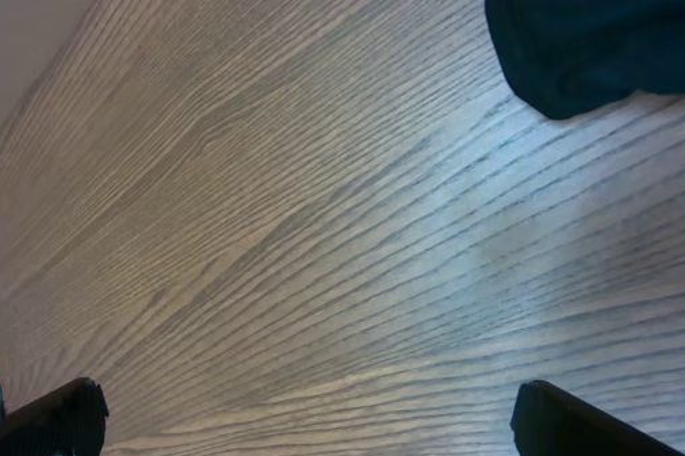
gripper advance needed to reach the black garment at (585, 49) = 136 millimeters
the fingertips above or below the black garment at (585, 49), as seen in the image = below
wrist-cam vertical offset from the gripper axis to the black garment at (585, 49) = up: 69 millimeters
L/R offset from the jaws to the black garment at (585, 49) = right: 120 millimeters
